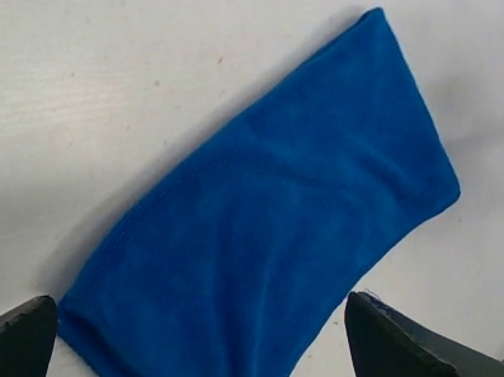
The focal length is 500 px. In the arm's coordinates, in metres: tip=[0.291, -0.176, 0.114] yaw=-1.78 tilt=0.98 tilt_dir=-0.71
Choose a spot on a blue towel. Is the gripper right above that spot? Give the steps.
Blue towel: at (199, 302)
Where the gripper would land: (96, 269)
Gap right in the picture ≈ 0.058 m
Gap up in the picture ≈ -0.022 m
Picture right, in the arm's axes = (cos(yaw), sin(yaw)) = (cos(-1.78), sin(-1.78)) = (-0.208, -0.978)
Picture up, in the arm's axes = (-sin(yaw), cos(yaw)) = (0.978, -0.208)
Move = gap right × picture right + gap up × picture up = 0.058 × (-0.208, -0.978) + (-0.022) × (0.978, -0.208) = (-0.034, -0.052) m
Target = tip + move = (0.291, -0.176) + (-0.034, -0.052) = (0.257, -0.228) m
Length of the move = √((-0.034)² + (-0.052)²) = 0.062 m
Lined up (within 0.02 m)? 0.062 ≥ 0.02, so no
